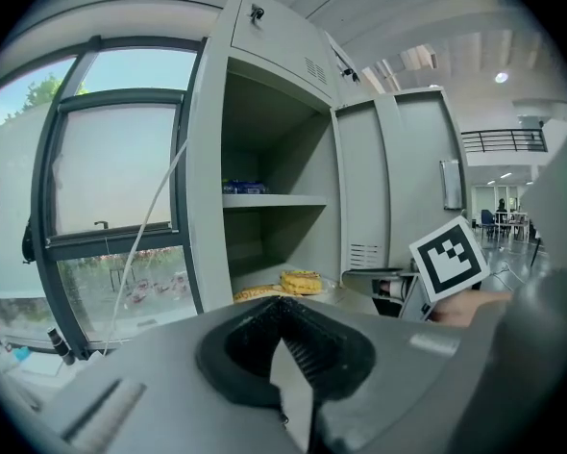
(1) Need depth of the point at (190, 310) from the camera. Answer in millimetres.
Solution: 926 mm.
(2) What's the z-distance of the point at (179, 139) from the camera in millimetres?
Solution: 608 mm.
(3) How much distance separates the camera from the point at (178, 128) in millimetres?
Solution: 607 mm.
